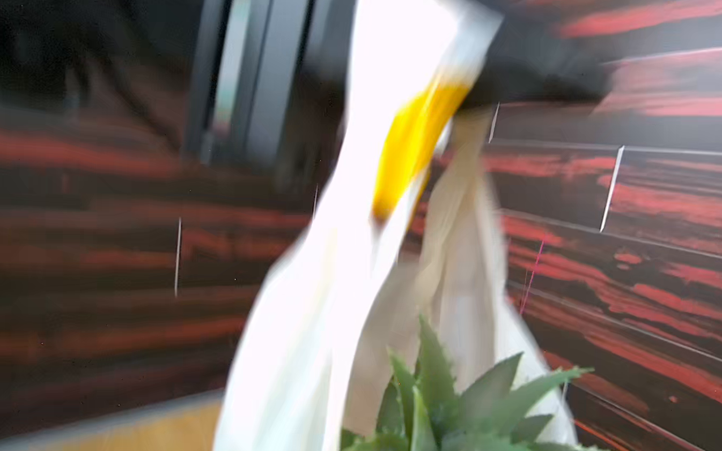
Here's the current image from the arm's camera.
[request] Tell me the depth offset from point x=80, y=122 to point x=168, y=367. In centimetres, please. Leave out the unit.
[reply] 10.8
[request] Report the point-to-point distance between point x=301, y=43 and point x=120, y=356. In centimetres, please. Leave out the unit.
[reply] 67.0
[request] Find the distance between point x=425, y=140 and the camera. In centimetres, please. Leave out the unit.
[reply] 8.8
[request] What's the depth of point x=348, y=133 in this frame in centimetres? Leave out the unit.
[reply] 9.0
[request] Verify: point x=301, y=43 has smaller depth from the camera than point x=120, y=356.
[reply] Yes
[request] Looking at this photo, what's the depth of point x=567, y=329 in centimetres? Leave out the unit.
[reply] 51.0
